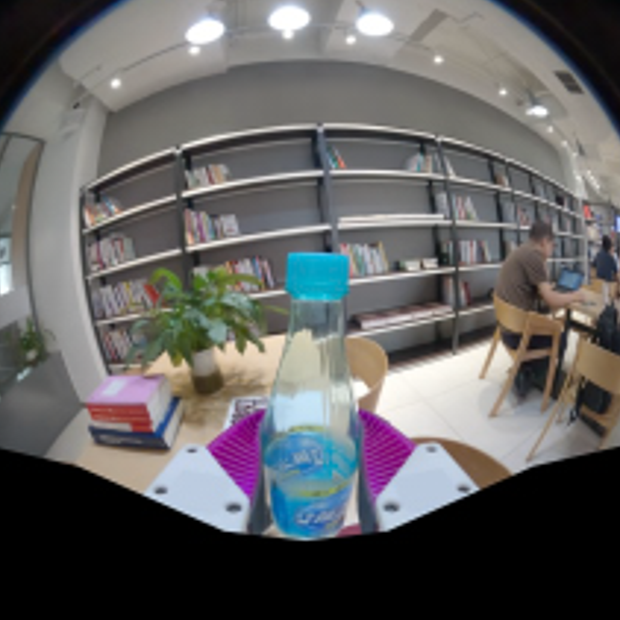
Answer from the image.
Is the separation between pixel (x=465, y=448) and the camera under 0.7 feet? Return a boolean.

false

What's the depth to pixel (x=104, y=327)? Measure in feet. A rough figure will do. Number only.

6

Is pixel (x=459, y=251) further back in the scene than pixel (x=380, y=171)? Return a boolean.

true

